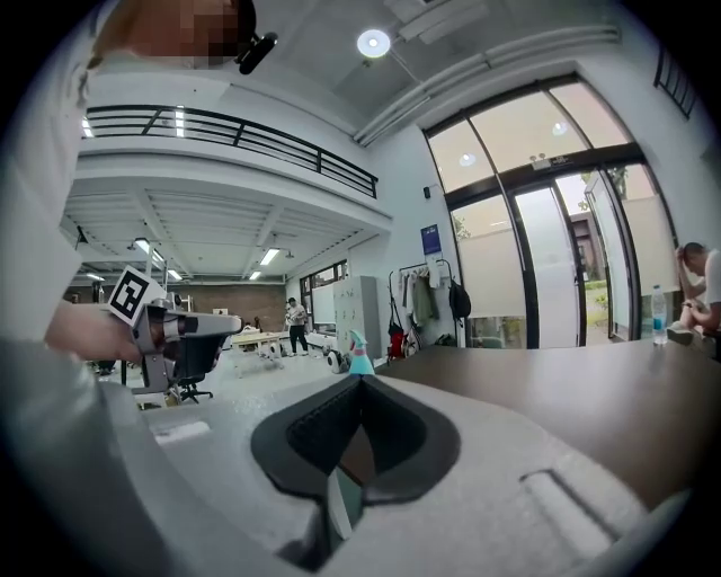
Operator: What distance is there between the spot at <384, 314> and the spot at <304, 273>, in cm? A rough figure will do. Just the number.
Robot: 349
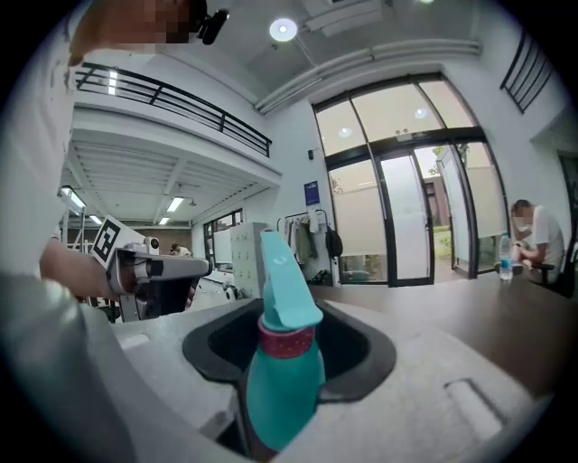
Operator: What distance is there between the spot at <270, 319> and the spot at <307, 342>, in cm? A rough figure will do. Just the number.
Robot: 3
